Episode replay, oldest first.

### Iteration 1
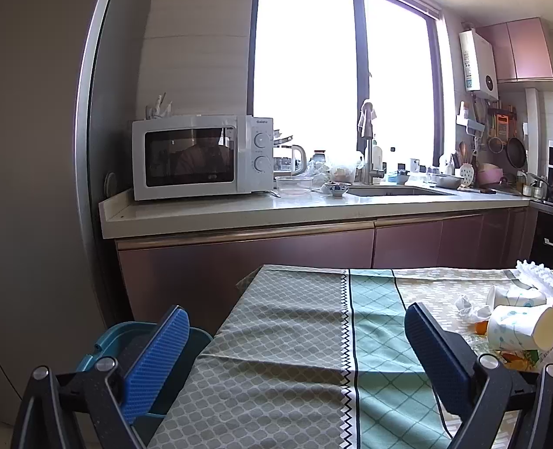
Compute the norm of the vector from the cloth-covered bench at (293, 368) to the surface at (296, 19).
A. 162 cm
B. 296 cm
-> A. 162 cm

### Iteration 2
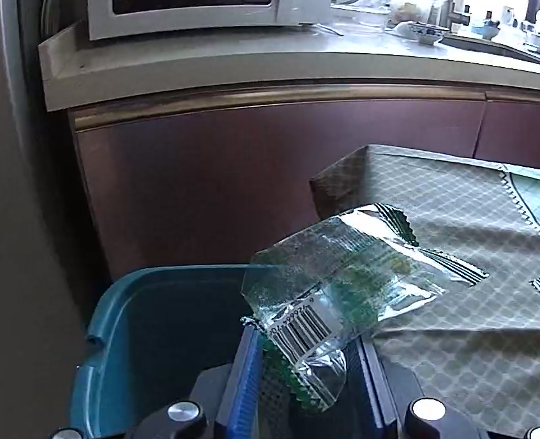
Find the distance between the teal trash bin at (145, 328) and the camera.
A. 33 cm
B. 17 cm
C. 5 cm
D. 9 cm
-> A. 33 cm
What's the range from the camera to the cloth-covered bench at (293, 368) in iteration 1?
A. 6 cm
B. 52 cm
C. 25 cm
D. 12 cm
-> C. 25 cm

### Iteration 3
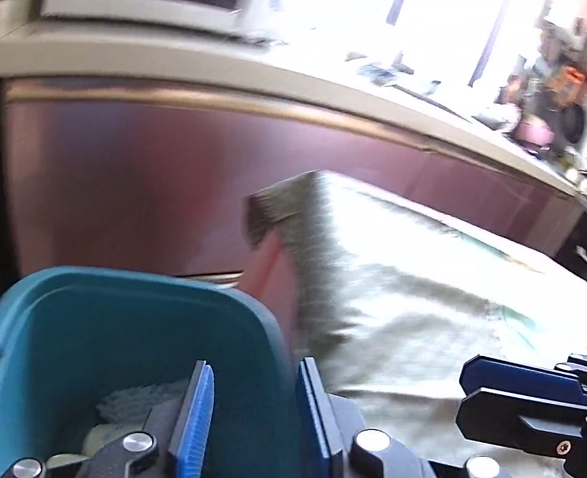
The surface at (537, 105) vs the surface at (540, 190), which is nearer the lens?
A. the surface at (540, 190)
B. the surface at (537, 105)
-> A. the surface at (540, 190)

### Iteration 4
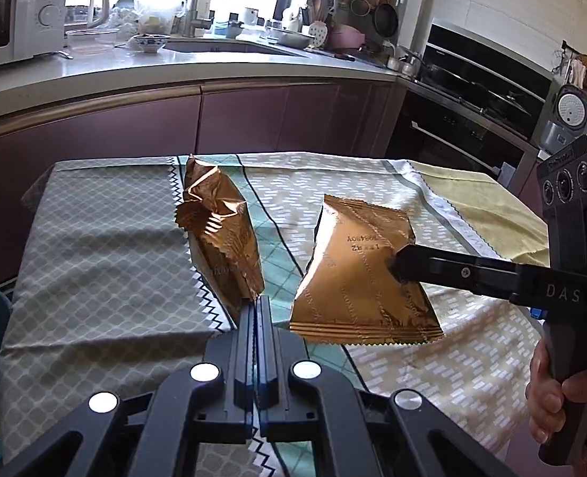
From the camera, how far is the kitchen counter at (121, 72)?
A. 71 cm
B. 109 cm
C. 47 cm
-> C. 47 cm
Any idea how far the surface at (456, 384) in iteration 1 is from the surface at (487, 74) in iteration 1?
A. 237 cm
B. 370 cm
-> A. 237 cm
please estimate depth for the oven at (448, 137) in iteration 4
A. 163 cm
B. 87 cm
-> A. 163 cm
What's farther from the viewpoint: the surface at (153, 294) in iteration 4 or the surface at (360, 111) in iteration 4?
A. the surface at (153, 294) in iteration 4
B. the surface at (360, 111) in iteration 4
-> B. the surface at (360, 111) in iteration 4
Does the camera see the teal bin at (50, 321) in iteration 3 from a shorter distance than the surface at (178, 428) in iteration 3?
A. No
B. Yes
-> A. No
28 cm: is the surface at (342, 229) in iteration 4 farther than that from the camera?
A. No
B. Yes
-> A. No
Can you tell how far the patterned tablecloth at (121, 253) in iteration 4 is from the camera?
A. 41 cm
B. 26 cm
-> B. 26 cm
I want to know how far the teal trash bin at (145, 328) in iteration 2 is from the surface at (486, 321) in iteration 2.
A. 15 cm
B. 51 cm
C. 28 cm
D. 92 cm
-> C. 28 cm
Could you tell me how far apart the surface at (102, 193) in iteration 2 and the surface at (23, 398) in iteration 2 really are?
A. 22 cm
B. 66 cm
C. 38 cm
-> C. 38 cm
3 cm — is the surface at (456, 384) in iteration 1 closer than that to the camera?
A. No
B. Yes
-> A. No
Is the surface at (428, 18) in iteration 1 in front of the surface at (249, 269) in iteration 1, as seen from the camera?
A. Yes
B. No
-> B. No
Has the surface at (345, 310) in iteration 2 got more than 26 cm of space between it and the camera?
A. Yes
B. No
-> B. No
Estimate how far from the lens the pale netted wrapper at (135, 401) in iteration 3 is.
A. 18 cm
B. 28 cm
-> B. 28 cm
